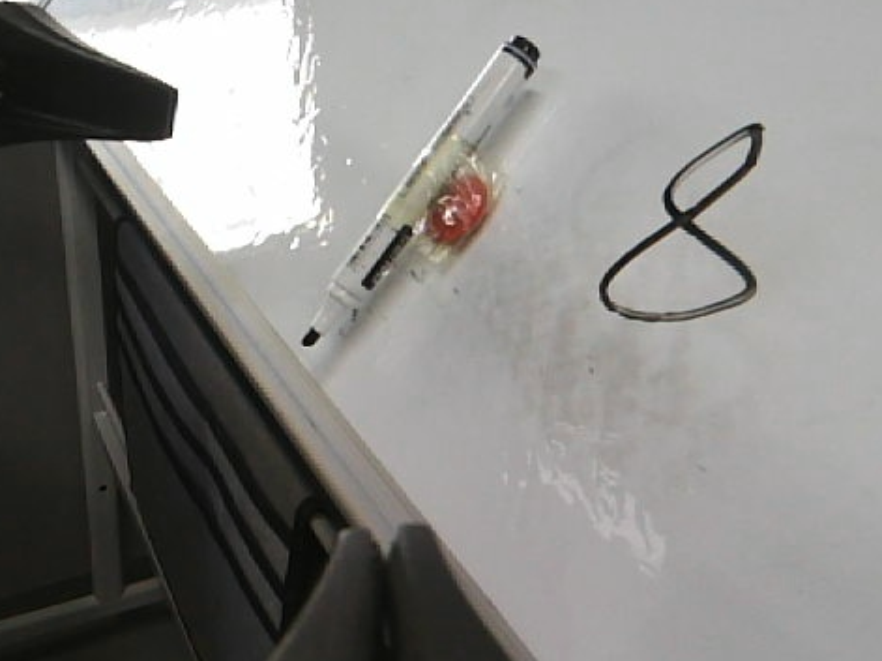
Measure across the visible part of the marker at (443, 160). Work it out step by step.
Physical span ≈ 14.3 cm
Edges: (307, 345), (531, 42)
Span in the image = √((531 − 307)² + (345 − 42)²) = 377 px
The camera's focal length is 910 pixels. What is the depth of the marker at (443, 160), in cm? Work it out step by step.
Distance from the camera = focal length × physical span / span in the image = 910 × 14.3 / 377 = 34.5 cm
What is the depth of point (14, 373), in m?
1.07
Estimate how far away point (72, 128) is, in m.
0.35
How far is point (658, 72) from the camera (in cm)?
32.2
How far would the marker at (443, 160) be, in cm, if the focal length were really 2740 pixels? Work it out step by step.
Distance from the camera = focal length × physical span / span in the image = 2740 × 14.3 / 377 = 103.9 cm
